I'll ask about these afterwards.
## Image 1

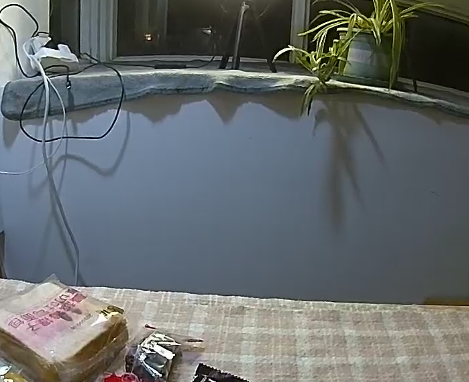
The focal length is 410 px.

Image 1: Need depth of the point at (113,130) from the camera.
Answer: 75.6 cm
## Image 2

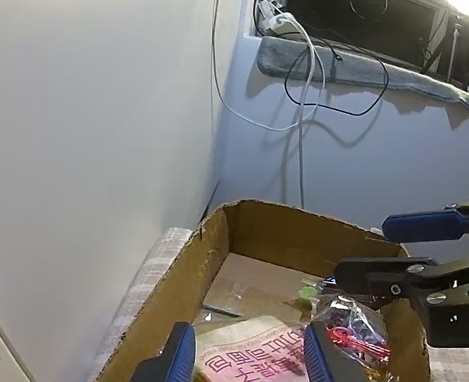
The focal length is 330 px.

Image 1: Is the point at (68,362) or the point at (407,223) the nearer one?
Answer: the point at (68,362)
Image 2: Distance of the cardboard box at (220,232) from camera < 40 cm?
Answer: yes
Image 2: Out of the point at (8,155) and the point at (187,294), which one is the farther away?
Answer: the point at (187,294)
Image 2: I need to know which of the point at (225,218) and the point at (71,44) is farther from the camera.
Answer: the point at (225,218)
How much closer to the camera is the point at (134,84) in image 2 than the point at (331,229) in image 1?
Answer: 57.1 cm
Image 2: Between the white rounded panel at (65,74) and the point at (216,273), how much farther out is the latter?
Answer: 13.9 cm
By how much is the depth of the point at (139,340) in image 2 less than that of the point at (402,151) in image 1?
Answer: 58.8 cm
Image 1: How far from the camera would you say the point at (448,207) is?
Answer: 78.7 cm
